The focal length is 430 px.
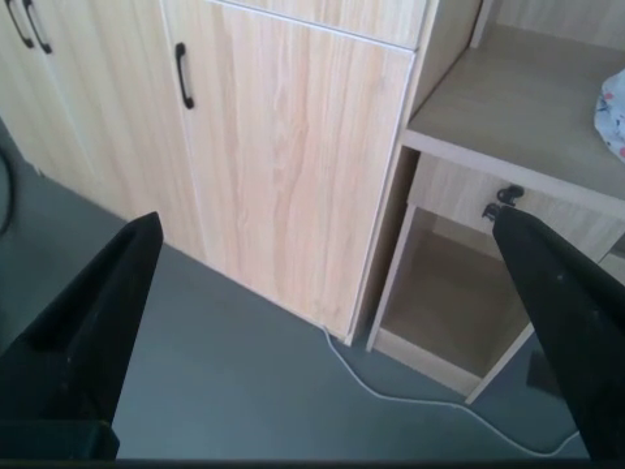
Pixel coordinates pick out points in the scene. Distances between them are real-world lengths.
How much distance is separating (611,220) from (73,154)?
1.21 metres

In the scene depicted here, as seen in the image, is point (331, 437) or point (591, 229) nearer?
point (591, 229)

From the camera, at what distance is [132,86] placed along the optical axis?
0.84 meters

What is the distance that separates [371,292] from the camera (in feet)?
3.17

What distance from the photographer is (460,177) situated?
0.64 meters

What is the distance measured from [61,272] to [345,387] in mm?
838

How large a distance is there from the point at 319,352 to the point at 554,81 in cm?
76.1

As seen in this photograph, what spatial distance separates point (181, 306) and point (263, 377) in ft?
0.98

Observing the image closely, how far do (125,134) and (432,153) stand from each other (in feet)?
2.30

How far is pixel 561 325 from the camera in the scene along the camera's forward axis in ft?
0.33

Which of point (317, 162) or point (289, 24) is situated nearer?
point (289, 24)

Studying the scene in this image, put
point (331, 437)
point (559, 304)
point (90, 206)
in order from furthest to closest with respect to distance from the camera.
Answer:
point (90, 206) > point (331, 437) > point (559, 304)

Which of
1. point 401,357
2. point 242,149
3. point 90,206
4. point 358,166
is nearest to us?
point 358,166

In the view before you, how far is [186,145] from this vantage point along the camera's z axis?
2.879ft

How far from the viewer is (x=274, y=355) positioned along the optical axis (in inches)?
42.32

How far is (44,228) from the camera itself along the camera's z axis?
1.25 meters

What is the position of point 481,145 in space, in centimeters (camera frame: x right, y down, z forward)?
(23.4, -12.3, 60.9)

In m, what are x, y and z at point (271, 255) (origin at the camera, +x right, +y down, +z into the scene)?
(-0.095, 0.052, 0.983)

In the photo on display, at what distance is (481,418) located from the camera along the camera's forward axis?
3.332 ft

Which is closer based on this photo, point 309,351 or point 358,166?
point 358,166

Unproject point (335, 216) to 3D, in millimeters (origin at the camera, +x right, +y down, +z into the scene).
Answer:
(42, -31, 801)

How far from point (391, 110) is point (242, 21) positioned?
25.9 cm

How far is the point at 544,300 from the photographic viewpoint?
106 mm
